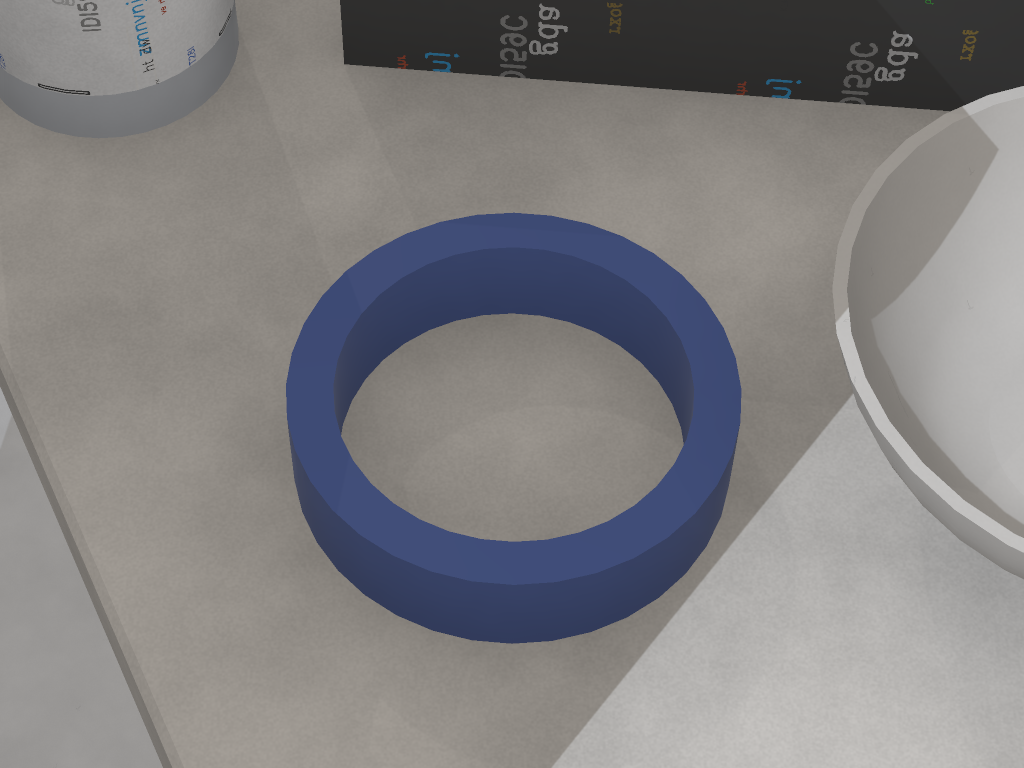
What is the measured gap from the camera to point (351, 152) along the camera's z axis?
52.2cm

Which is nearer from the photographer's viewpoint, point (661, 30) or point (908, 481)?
point (908, 481)

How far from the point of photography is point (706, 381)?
0.455 metres

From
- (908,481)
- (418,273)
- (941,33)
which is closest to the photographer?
(908,481)

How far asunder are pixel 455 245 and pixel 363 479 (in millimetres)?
64

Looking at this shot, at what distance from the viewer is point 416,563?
42.7 centimetres

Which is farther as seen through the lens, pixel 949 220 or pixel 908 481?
pixel 949 220

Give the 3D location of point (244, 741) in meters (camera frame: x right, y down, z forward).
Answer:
(-0.054, 0.072, 0.431)

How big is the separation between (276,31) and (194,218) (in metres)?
0.064

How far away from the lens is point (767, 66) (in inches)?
20.69

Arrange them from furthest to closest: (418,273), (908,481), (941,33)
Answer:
(941,33)
(418,273)
(908,481)

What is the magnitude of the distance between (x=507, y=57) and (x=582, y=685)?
17.0 centimetres

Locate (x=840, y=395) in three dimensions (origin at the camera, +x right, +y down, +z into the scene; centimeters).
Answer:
(7.4, 0.3, 48.3)

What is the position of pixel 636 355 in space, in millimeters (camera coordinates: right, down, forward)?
(28, -6, 487)

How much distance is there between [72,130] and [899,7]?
0.200m

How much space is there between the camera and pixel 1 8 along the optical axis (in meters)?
0.495

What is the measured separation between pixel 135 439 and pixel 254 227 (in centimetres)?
6.5

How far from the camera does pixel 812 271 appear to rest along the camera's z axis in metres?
0.503

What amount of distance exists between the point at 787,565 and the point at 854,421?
0.136 ft

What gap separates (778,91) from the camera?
1.746 ft

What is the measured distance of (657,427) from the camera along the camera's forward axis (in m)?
0.477

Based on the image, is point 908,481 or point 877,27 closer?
point 908,481

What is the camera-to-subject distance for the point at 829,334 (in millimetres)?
493
